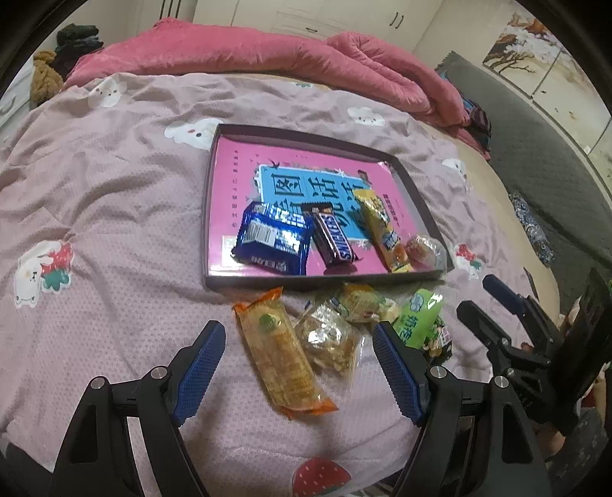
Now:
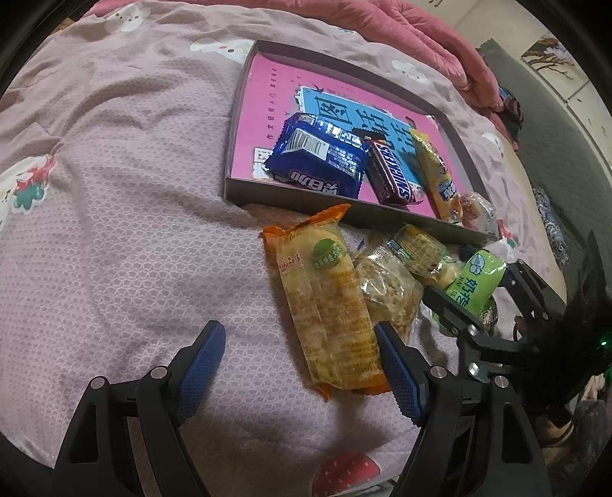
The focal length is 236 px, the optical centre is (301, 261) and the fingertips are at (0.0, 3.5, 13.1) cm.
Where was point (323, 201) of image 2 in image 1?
[270, 282]
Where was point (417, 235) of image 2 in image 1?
[351, 292]
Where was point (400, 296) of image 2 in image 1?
[337, 341]
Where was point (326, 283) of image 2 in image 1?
[270, 341]
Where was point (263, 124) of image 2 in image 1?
[229, 212]
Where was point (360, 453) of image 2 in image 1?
[327, 460]
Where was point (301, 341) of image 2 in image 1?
[263, 378]
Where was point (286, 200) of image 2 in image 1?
[246, 283]
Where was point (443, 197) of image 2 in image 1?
[386, 247]
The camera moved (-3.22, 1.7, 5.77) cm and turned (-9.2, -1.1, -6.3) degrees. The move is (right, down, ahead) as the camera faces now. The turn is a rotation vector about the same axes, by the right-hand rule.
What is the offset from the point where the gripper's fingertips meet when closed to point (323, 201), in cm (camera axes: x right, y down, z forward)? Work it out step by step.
Match in image 1: (270, 282)
Lens distortion: small
Corrected for the turn = (270, 282) rotated by (9.2, 1.1, 6.3) degrees = (275, 241)
Shift in x = 275 − 323 = -48 px
Pixels from centre = 275 − 301 = -26 px
Depth = (focal length × move right − pixels from centre × move ahead) ÷ shift = (236 × (-3.22) − (-26) × 5.77) ÷ (-48) = (-759.92 − (-150.02)) ÷ (-48) = -609.9 ÷ (-48) = 12.7 cm
Right of the camera = (x − centre x) × depth ÷ focal length = (323 − 301) × 12.7 ÷ 236 = 1.2 cm
Down from the camera = (y − centre y) × depth ÷ focal length = (201 − 261) × 12.7 ÷ 236 = -3.2 cm
Offset = (right, down, depth) − fingertips = (1.2, -3.2, 12.7) − (0.0, 3.5, 13.1) = (1.2, -6.7, -0.4) cm
If I closed now, would that point be between the fingertips? no
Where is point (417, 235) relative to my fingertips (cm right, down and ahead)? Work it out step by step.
Match in image 1: (351, 292)
Lens distortion: too large to triangulate
Estimated depth ≈ 14.6 cm
Right of the camera ≈ 7.9 cm
Down from the camera ≈ -1.8 cm
Offset = (right, down, depth) − fingertips = (7.9, -1.8, 14.6) − (0.0, 3.5, 13.1) = (7.9, -5.3, 1.5) cm
If I closed now, would that point be between the fingertips? no
